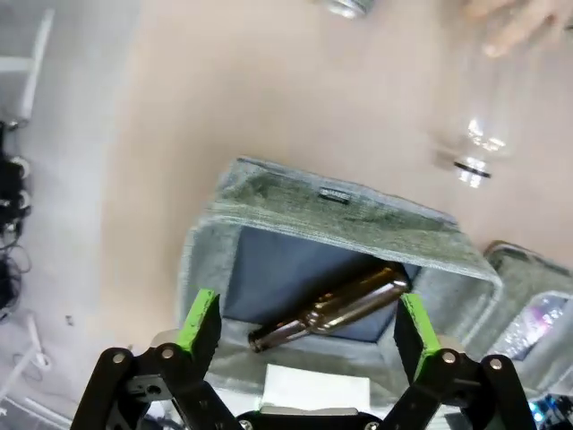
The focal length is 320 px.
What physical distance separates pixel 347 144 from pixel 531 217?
27.7cm

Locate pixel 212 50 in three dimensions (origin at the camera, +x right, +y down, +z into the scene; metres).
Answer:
(-0.072, -0.164, 0.280)

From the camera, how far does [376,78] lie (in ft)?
0.956

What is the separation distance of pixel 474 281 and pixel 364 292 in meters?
0.118

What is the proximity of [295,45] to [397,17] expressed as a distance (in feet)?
0.354

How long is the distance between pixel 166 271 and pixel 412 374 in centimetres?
32.4

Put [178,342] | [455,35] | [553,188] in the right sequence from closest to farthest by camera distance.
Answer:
[178,342] → [455,35] → [553,188]

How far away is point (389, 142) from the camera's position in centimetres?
31.5

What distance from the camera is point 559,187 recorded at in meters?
0.333

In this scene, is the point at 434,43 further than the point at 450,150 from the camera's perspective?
No

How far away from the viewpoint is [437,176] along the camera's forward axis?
1.078 ft

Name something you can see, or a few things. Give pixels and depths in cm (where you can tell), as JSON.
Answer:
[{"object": "BOTTLE basket", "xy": [358, 210], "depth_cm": 31.0}, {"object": "dark can", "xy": [345, 6]}]

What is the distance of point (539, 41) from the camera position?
0.864ft

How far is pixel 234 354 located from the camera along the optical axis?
14.29 inches

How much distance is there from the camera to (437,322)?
0.340 meters

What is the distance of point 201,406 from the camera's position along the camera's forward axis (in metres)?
0.075

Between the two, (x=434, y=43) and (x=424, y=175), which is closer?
(x=434, y=43)

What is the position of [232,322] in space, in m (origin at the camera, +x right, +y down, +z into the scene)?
(-0.067, 0.127, 0.384)
